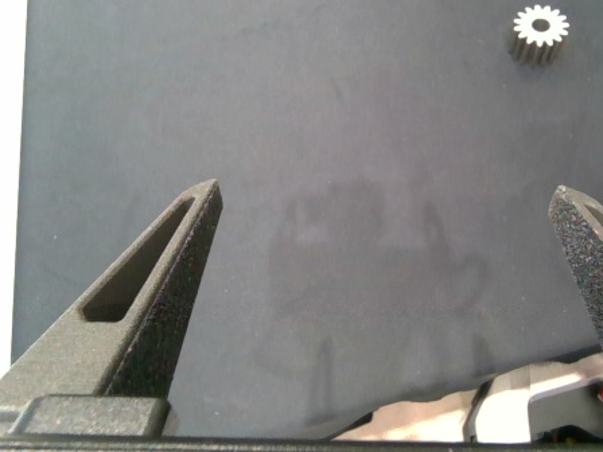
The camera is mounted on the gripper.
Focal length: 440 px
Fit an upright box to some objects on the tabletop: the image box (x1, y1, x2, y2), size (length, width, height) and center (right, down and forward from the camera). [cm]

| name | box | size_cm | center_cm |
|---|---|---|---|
| small metal gear | [509, 5, 569, 65] | [4.0, 3.9, 2.6] | [19.3, -15.6, 33.5] |

